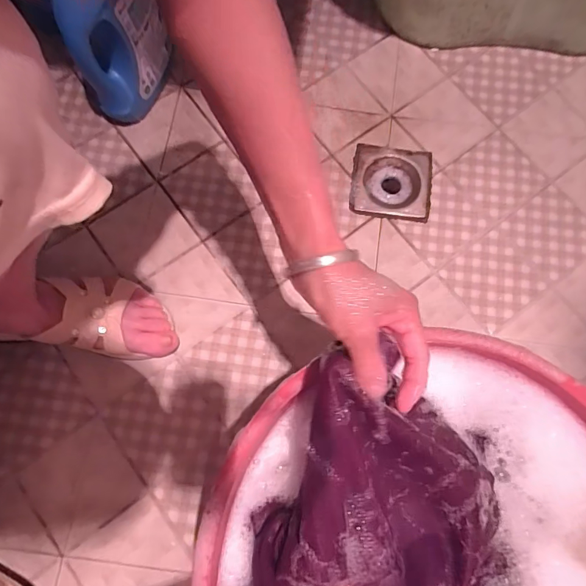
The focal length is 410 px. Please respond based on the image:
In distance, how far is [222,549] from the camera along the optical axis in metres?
0.332

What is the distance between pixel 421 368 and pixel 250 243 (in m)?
0.318

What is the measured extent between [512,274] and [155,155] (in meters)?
0.503

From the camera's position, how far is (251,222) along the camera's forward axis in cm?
54.2

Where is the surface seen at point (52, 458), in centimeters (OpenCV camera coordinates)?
(-26.7, 18.6, 46.6)

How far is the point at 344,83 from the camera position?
600mm

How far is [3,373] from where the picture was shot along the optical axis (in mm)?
495

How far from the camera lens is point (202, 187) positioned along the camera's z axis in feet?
1.838

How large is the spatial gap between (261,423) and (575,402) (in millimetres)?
277

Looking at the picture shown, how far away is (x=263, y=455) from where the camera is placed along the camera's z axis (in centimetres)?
35.7

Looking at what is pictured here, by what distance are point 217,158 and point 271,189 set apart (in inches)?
13.20

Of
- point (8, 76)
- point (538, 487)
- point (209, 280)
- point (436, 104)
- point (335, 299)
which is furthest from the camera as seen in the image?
point (436, 104)

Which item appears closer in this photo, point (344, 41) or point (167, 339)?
point (167, 339)

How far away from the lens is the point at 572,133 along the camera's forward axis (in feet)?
1.786

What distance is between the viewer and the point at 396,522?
29.8 centimetres

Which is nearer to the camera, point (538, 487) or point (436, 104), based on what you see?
point (538, 487)

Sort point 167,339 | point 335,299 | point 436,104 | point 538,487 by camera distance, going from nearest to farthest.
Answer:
point 335,299 < point 538,487 < point 167,339 < point 436,104

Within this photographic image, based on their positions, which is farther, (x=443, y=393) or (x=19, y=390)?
(x=19, y=390)

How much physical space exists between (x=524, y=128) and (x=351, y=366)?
49.2 centimetres

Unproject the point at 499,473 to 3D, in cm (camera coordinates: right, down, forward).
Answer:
(18.5, 16.2, 34.5)

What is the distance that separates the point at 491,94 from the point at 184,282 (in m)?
0.506

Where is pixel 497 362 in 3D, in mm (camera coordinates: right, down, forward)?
(191, 65, 364)

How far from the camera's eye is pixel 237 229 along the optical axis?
0.541 m
